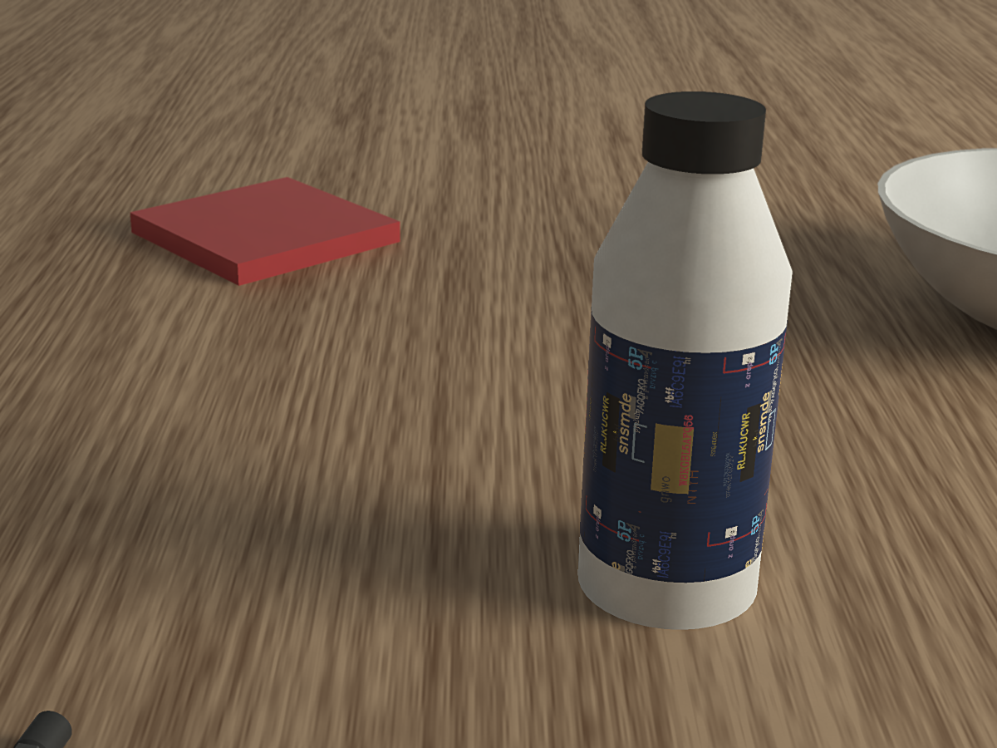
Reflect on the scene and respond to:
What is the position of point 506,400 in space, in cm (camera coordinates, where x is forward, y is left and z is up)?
(53.6, -0.3, -0.9)

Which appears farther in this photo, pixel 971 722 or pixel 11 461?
pixel 11 461

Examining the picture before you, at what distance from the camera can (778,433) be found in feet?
1.69

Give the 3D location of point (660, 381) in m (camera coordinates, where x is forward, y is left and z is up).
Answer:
(0.378, -0.041, -0.002)

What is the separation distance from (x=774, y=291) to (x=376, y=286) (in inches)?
11.32

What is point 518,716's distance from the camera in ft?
1.22

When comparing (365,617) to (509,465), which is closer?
(365,617)

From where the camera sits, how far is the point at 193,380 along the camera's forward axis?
0.55 metres

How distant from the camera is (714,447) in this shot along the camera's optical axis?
0.38m

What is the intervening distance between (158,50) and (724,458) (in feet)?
2.46

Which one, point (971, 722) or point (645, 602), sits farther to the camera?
point (645, 602)

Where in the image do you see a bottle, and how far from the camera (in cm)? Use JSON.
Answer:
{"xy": [684, 373], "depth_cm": 37.5}

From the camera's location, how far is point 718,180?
367mm

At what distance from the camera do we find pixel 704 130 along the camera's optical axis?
1.181ft

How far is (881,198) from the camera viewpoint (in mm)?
603

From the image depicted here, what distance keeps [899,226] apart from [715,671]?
0.856 ft

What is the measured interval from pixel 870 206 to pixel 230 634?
460mm

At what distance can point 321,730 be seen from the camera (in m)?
0.36
